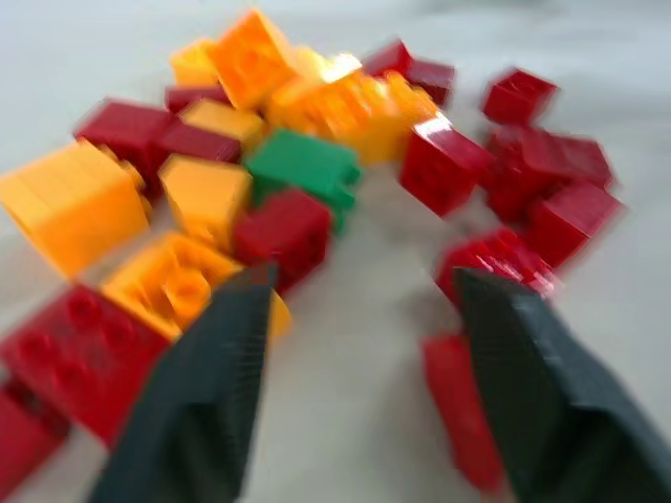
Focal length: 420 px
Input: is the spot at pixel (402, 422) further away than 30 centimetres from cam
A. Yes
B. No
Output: B.
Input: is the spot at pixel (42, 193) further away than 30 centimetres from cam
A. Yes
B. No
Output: B.
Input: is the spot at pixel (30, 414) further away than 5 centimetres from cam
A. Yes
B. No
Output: A.
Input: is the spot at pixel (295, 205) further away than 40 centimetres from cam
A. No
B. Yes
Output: A.
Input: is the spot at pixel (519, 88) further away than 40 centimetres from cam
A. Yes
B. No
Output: B.
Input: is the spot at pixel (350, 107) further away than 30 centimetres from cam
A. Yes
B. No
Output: B.
